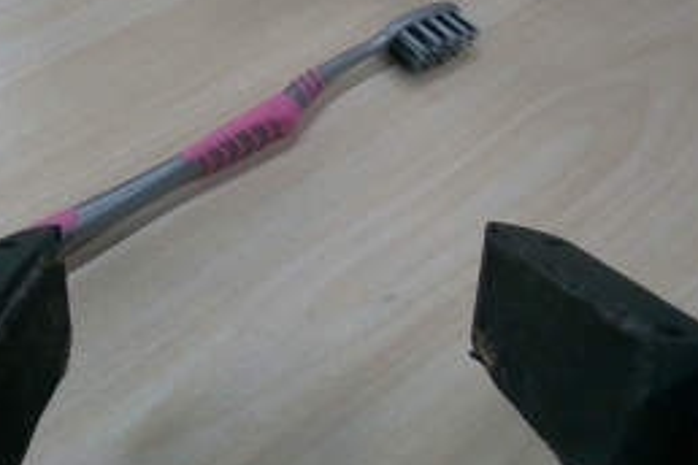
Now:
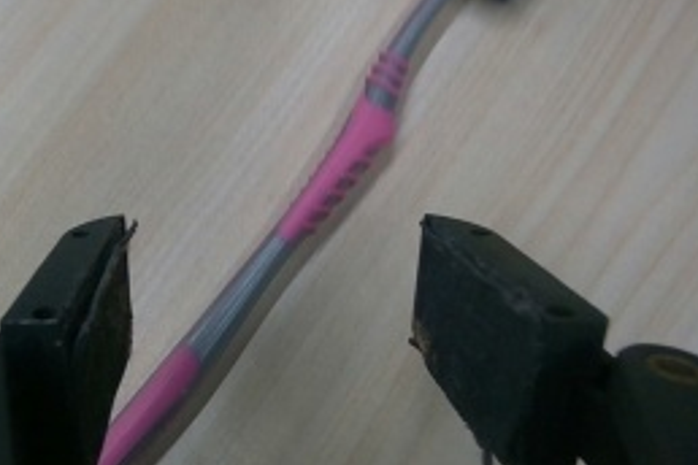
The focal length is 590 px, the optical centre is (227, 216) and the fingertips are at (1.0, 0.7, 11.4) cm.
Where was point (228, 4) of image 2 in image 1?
[214, 25]
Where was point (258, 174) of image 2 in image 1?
[185, 127]
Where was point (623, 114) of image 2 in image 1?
[476, 165]
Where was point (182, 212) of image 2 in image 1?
[117, 139]
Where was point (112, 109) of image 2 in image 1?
[98, 64]
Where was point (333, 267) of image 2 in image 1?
[215, 205]
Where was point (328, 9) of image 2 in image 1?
[284, 43]
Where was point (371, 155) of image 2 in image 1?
[275, 131]
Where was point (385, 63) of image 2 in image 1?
[308, 76]
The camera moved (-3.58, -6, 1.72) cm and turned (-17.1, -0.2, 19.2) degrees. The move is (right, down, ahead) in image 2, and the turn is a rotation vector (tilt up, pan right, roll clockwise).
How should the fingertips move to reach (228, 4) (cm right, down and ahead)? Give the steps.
In image 1: (214, 25)
Lens distortion: small
Corrected for the turn = (214, 25) rotated by (17.1, 0.2, -19.2) degrees = (110, -176)
Shift in y = -176 - 4 = -180 px
Pixels from centre = -176 - 216 = -392 px
Depth = (focal length × move down - pixels from centre × move ahead) / shift = (590 × (-6) - (-392) × 1.72) / (-180) = (-3540 - (-674.24)) / (-180) = -2865.76 / (-180) = 15.9 cm
Right of the camera = (x - centre x) × depth / focal length = (228 - 227) × 15.9 / 590 = 0.0 cm
Down from the camera = (y - centre y) × depth / focal length = (4 - 216) × 15.9 / 590 = -5.7 cm
Offset = (right, down, depth) - fingertips = (0.0, -5.7, 15.9) - (1.0, 0.7, 11.4) = (-1.0, -6.4, 4.5) cm
Between the fingers? no
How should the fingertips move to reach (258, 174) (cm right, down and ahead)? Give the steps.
In image 1: (185, 127)
Lens distortion: small
Corrected for the turn = (185, 127) rotated by (17.1, 0.2, -19.2) degrees = (123, -43)
Shift in y = -43 - 174 = -217 px
Pixels from centre = -43 - 216 = -259 px
Depth = (focal length × move down - pixels from centre × move ahead) / shift = (590 × (-6) - (-259) × 1.72) / (-217) = (-3540 - (-445.48)) / (-217) = -3094.52 / (-217) = 14.3 cm
Right of the camera = (x - centre x) × depth / focal length = (258 - 227) × 14.3 / 590 = 0.8 cm
Down from the camera = (y - centre y) × depth / focal length = (174 - 216) × 14.3 / 590 = -1.0 cm
Offset = (right, down, depth) - fingertips = (0.8, -1.0, 14.3) - (1.0, 0.7, 11.4) = (-0.2, -1.7, 2.9) cm
Between the fingers? no
